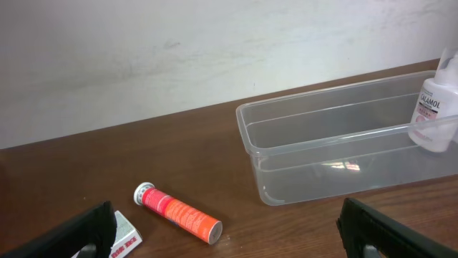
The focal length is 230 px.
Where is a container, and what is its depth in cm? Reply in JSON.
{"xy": [330, 145], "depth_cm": 25.2}
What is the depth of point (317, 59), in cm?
61.3
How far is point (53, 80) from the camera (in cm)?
54.9
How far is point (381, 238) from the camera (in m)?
0.070
